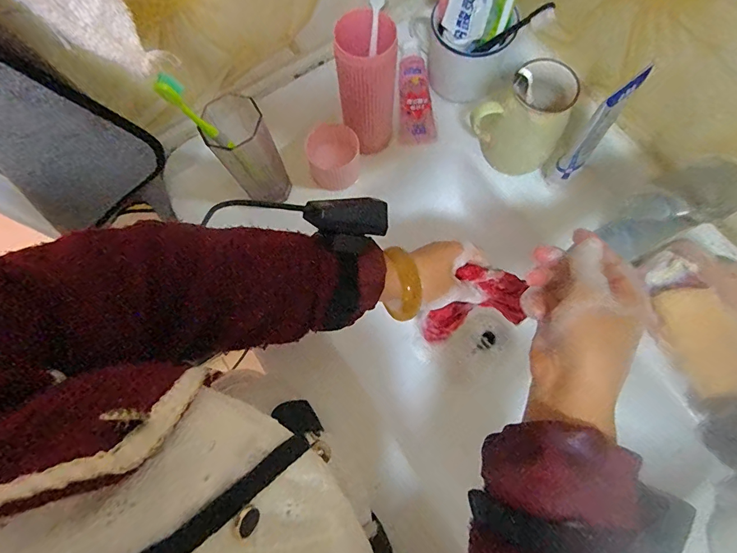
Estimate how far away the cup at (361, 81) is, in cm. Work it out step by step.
Endpoints: (365, 7), (365, 154)
Physical size ≈ 16.3 cm
Size in pixels = 154 − 7 = 147 px
Focal length ≈ 410 px
Depth = focal length × physical size ÷ size in pixels = 410 × 16.3 ÷ 147 = 45.5 cm
